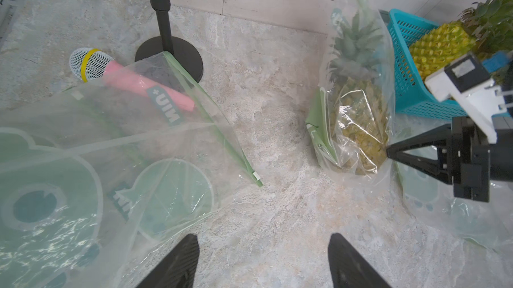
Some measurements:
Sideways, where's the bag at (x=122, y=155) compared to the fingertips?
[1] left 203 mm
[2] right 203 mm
1

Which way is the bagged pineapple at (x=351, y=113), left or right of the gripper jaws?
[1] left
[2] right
2

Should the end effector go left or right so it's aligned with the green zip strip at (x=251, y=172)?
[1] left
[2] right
1

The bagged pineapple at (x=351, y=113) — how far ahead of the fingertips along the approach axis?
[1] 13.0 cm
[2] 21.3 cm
2

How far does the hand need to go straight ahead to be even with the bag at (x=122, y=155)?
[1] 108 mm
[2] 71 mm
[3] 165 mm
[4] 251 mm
3

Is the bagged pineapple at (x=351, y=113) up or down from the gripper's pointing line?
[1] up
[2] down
2

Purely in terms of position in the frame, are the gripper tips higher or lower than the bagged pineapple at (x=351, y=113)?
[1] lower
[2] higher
1

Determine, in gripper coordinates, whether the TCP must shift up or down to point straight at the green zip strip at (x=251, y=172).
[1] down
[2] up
1

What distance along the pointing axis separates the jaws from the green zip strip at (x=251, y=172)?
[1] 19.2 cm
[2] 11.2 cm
1

